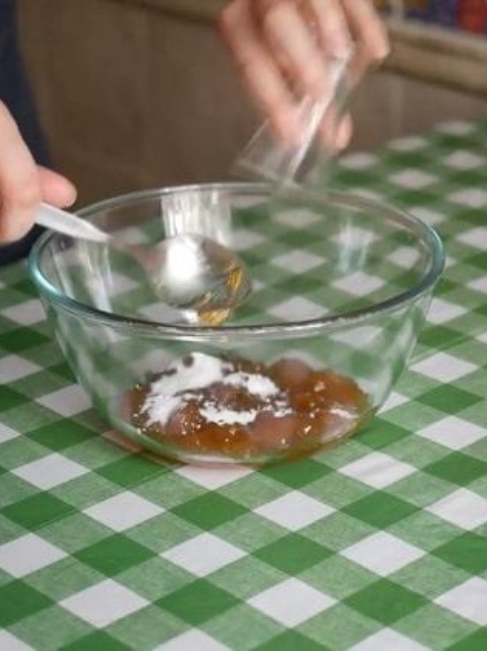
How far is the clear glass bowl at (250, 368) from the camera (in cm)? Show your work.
Endpoints: (28, 272), (443, 272)
True size ≈ 29.3 cm
Apparent size = 443 − 28 = 415 px
Focal length ≈ 1510 px
Depth = focal length × true size ÷ apparent size = 1510 × 29.3 ÷ 415 = 106.6 cm
